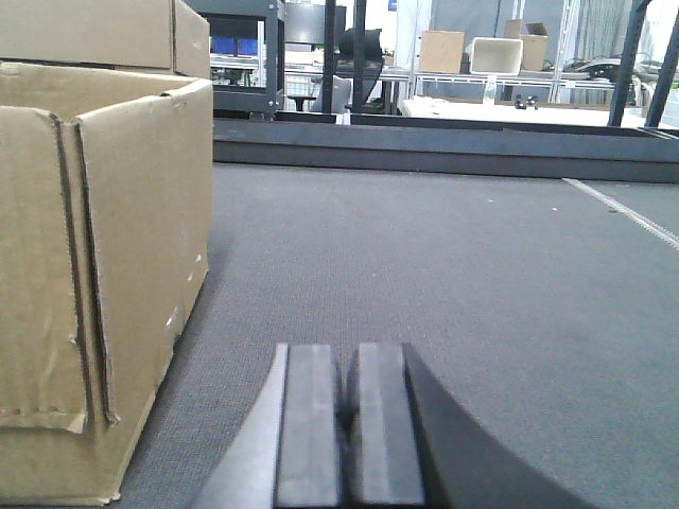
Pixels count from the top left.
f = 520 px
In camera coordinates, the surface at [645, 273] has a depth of 58.9 cm.
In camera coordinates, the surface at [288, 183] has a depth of 87.8 cm.
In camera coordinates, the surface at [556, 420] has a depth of 35.0 cm.
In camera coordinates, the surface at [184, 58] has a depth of 101.0 cm.
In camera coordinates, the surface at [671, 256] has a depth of 64.4 cm.
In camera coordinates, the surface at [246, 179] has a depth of 88.8 cm.
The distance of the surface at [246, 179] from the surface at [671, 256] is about 62.3 cm.
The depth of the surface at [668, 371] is 41.0 cm.
